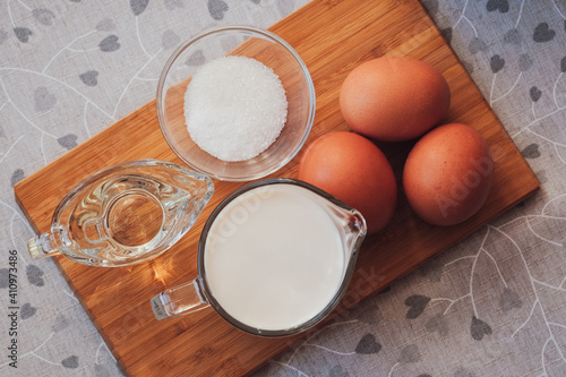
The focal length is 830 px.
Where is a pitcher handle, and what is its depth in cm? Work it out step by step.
Pixel: (179, 300)
Endpoints: (152, 308), (203, 294)
Size in the image = sqrt((203 - 152)^2 + (308 - 294)^2) = 53 px
Real size: about 2.8 cm
Distance = focal length * real size / size in the image = 830 * 2.8 / 53 = 43.8 cm
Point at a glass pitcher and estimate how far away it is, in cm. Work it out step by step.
Pixel: (271, 258)
Endpoints: (155, 315), (361, 215)
Size in the image = sqrt((361 - 155)^2 + (315 - 215)^2) = 229 px
Real size: about 12.0 cm
Distance = focal length * real size / size in the image = 830 * 12.0 / 229 = 43.5 cm
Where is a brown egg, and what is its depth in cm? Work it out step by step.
Pixel: (394, 99)
Endpoints: (340, 102), (449, 94)
Size in the image = sqrt((449 - 340)^2 + (102 - 94)^2) = 109 px
Real size: about 5.8 cm
Distance = focal length * real size / size in the image = 830 * 5.8 / 109 = 44.2 cm
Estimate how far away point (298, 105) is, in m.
0.471
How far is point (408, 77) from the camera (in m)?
0.435
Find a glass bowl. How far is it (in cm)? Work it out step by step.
Pixel: (247, 49)
Endpoints: (157, 85), (314, 112)
Size in the image = sqrt((314 - 157)^2 + (112 - 85)^2) = 159 px
Real size: about 9.0 cm
Distance = focal length * real size / size in the image = 830 * 9.0 / 159 = 47.0 cm
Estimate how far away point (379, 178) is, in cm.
43.7
